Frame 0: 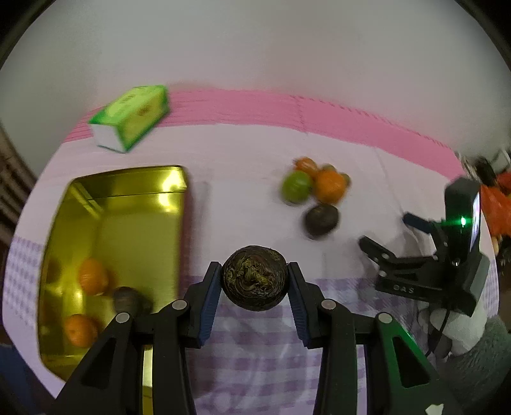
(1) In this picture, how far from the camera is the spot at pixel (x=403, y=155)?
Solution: 324 mm
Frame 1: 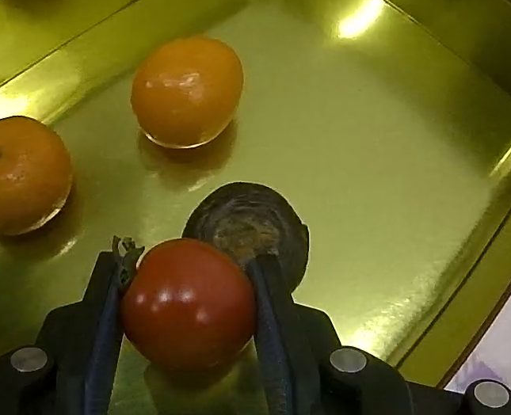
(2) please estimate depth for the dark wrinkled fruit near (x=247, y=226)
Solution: 135 mm
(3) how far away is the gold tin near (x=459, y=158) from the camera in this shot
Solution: 179 mm
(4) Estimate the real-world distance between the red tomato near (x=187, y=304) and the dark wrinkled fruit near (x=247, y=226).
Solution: 40 mm
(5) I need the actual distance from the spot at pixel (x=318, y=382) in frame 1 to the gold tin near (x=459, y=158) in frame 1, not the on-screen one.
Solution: 129 mm
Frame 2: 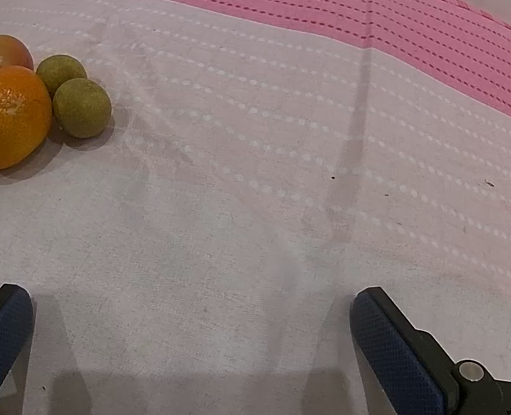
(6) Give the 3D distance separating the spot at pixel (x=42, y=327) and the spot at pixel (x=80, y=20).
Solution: 177 mm
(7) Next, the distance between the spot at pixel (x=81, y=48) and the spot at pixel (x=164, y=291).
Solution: 140 mm
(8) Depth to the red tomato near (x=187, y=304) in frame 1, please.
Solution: 100 mm
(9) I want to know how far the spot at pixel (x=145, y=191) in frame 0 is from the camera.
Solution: 210 mm
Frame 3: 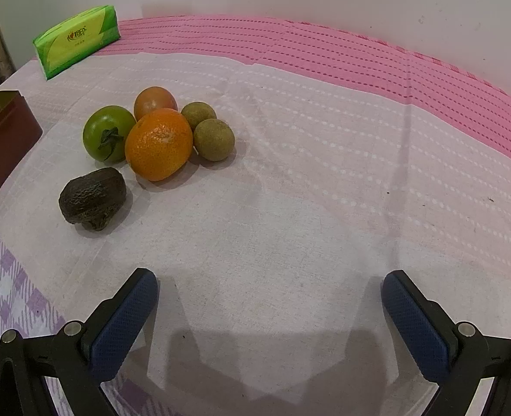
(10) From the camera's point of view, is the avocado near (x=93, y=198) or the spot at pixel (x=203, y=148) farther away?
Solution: the spot at pixel (x=203, y=148)
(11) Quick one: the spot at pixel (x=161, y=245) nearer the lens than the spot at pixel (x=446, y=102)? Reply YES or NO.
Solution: YES
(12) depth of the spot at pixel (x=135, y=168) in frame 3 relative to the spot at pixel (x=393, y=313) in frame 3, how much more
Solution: 39 mm
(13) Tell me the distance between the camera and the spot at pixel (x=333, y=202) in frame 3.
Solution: 135 mm
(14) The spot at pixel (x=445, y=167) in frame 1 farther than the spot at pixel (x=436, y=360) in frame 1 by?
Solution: 63 mm
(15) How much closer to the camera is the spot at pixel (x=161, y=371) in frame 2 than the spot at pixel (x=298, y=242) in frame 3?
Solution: 23 mm
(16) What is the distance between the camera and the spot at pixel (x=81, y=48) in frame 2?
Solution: 172 mm
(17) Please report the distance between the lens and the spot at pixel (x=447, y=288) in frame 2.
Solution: 128 mm
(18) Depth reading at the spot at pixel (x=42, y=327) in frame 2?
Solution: 99 mm
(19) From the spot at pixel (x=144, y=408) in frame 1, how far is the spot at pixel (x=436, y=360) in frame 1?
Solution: 81 mm
